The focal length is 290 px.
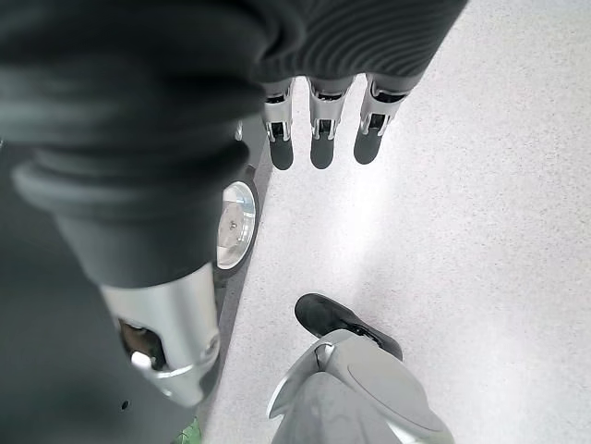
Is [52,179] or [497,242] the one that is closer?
[52,179]

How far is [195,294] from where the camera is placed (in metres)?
0.076

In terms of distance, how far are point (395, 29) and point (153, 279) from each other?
0.081m

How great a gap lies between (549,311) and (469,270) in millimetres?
119

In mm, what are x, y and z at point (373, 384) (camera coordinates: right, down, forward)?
(68, 109, 215)

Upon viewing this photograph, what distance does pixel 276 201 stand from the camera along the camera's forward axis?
57.4 centimetres

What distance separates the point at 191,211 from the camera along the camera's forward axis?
62mm

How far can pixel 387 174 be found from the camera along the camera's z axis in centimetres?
52.4

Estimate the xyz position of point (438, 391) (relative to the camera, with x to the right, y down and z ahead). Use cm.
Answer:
(24.9, 24.7, 46.5)

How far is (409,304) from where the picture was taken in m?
0.491

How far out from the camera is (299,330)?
52.8 centimetres

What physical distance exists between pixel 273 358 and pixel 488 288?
0.374 m

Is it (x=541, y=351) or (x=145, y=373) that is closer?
(x=145, y=373)

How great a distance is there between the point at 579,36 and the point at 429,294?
48.0 cm

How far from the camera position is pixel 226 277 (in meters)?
0.499

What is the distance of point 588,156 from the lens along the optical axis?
439mm

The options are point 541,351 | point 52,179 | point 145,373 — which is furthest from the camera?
point 541,351

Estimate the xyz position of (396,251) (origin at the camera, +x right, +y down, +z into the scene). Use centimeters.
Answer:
(19.9, 2.6, 50.6)

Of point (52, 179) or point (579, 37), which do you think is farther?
point (579, 37)

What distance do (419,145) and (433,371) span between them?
1.239ft

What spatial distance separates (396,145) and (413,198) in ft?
0.330

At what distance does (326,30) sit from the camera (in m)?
0.065

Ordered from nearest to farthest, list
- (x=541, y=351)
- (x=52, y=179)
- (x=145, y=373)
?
(x=52, y=179), (x=145, y=373), (x=541, y=351)
